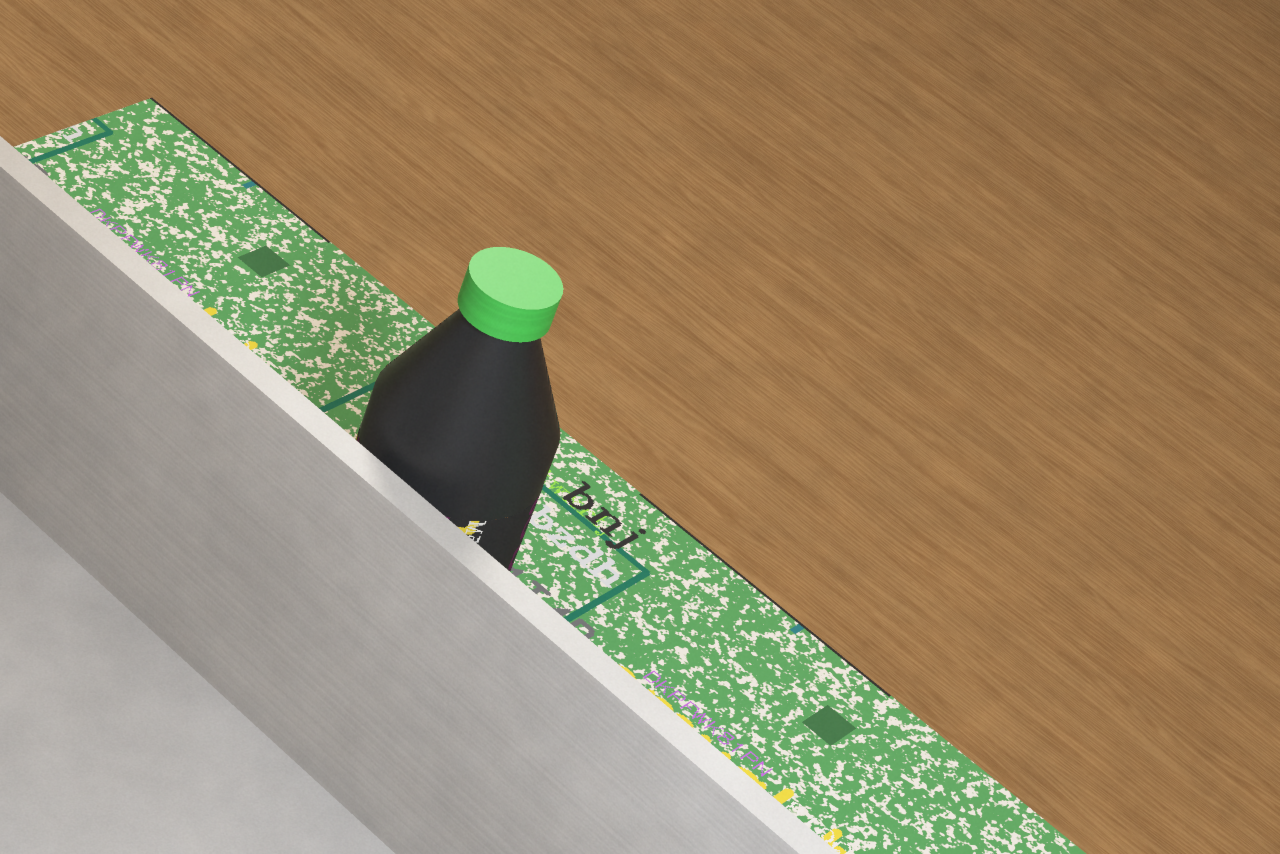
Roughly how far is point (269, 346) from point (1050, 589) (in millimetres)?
1553

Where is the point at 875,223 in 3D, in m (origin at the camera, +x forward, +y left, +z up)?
(3.063, -0.215, 0.186)

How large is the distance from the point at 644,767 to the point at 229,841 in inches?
5.92

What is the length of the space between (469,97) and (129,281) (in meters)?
1.966

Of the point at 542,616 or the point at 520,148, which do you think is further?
the point at 520,148

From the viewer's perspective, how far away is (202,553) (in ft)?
3.562

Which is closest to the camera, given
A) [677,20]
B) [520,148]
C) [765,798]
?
[765,798]

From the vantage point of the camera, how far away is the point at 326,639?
3.478 ft

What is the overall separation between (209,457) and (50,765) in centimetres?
10.9

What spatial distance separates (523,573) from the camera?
1.201m

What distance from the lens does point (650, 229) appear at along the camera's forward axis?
2943 mm

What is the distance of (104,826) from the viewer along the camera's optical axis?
3.423ft

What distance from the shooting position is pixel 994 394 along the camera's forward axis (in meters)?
2.913

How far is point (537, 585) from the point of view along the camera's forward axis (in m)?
1.198

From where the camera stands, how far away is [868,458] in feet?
9.138

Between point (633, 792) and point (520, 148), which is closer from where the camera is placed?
point (633, 792)

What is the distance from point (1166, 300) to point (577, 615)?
1999 mm

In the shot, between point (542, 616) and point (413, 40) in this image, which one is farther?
point (413, 40)

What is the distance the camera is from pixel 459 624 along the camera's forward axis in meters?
1.018

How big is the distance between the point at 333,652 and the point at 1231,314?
2179mm

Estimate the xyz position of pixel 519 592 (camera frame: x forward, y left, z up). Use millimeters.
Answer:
(1006, 36, -50)

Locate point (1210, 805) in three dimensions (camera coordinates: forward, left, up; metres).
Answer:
(2.580, -0.439, -0.292)

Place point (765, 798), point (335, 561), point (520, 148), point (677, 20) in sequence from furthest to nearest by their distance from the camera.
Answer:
point (677, 20) > point (520, 148) > point (335, 561) > point (765, 798)
